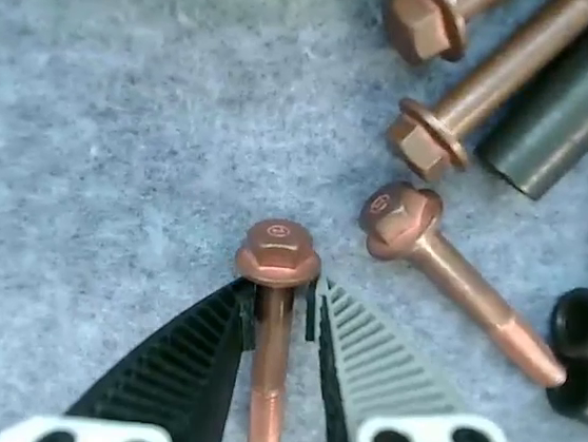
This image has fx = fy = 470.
The bolt near (275,254) is at a depth of 4 in.
In the real scene, the spot at pixel (523,285) and the loose bolts near (423,145) are separated by 2 in, point to point.
The z-distance from the camera to the spot at pixel (196,192) is 5 in.
Between the loose bolts near (423,145) and the spot at pixel (500,272), the one lying at greater depth is the spot at pixel (500,272).
The spot at pixel (360,225) has a depth from the camera of 4 in.
The estimated distance from the spot at pixel (500,272) to the spot at pixel (196,192) is 3 in.
In this image, the depth of the spot at pixel (327,113) is roughly 4 in.
